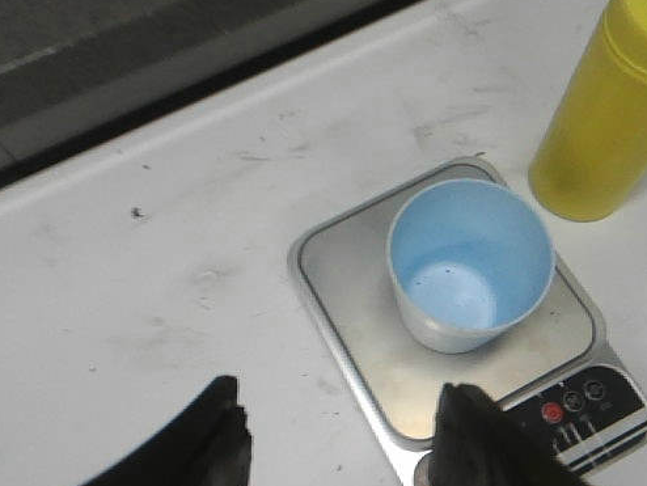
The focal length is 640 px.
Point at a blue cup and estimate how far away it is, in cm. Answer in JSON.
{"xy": [472, 254], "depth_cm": 35.4}
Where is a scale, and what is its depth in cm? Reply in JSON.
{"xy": [555, 375], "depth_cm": 36.6}
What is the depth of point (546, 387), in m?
0.37
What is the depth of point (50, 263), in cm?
42.5
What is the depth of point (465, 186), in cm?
30.5
